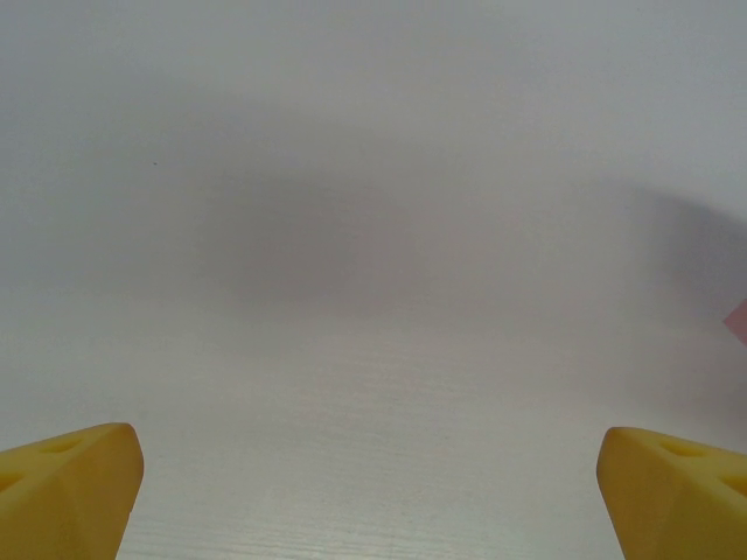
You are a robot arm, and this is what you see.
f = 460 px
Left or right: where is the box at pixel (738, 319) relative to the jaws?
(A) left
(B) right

B

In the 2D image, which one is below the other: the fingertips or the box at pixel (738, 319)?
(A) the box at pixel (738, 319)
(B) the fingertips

B

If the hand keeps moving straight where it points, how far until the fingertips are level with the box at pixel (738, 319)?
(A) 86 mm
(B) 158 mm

B

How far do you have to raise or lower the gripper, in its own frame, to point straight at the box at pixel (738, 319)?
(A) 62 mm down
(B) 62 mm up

A

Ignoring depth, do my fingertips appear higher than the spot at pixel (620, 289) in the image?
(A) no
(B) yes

A

